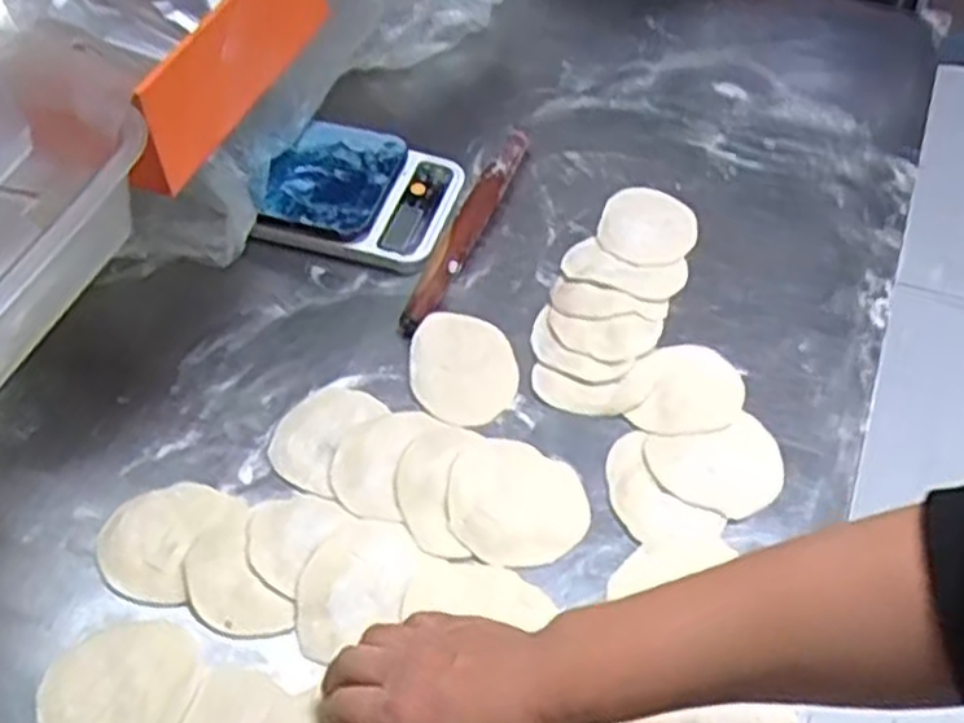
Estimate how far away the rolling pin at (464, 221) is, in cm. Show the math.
Edges: (526, 133), (402, 334)
Actual span ≈ 21.0 cm
Span in the image = √((526 - 402)² + (334 - 133)²) = 236 px
Focal length ≈ 960 px
Depth = focal length × actual span / span in the image = 960 × 21.0 / 236 = 85.4 cm
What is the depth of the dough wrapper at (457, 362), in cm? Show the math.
Edges: (463, 314), (463, 426)
Actual span ≈ 9.1 cm
Span in the image = 426 - 314 = 112 px
Depth = focal length × actual span / span in the image = 960 × 9.1 / 112 = 78.0 cm
